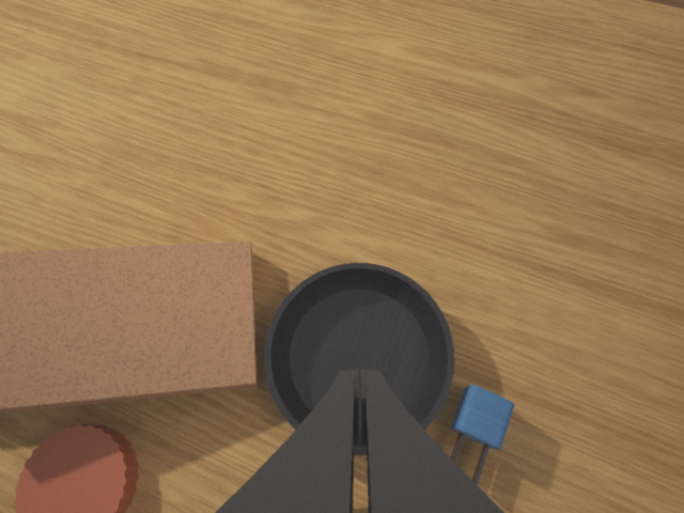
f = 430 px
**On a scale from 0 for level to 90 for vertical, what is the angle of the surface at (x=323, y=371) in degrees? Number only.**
0

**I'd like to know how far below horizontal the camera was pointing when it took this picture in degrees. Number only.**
69

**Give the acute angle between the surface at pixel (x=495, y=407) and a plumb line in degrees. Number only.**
90

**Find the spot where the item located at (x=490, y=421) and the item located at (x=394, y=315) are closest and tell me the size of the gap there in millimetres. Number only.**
9

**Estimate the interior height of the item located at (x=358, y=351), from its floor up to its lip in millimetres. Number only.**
16

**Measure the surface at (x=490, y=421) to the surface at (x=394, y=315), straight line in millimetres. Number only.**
71

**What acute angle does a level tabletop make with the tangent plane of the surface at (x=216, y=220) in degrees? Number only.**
0

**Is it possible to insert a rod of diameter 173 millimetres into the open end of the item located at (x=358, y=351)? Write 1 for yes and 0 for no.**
0

